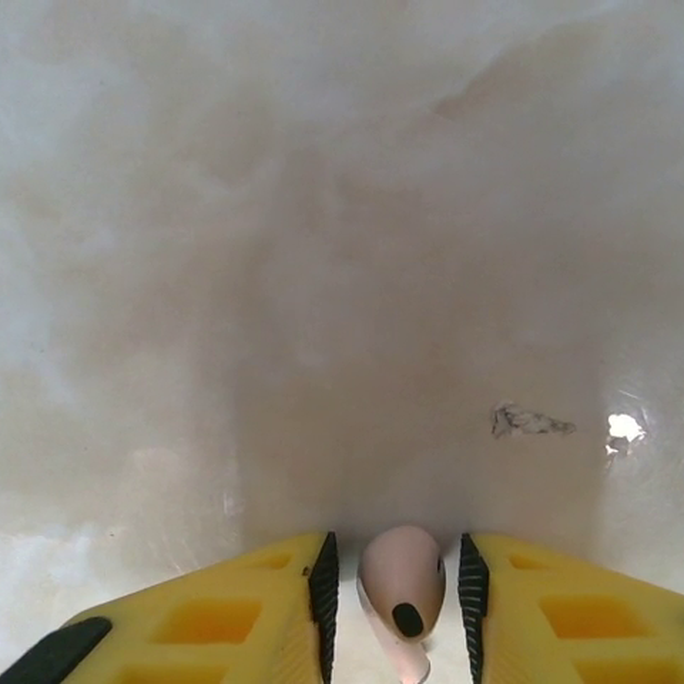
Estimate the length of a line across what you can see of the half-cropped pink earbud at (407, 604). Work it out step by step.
Real span ≈ 1.3 cm
Opposite edges: (362, 604), (441, 604)
Span in pixels = 441 - 362 = 79 px
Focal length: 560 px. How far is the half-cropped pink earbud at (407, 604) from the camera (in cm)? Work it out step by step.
Depth = focal length * real span / span in pixels = 560 * 1.3 / 79 = 9.2 cm
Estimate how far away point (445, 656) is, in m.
0.098
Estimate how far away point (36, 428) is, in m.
0.089
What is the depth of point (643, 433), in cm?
8.2
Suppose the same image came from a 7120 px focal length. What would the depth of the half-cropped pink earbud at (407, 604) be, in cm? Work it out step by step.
Depth = focal length * real span / span in pixels = 7120 * 1.3 / 79 = 117.2 cm
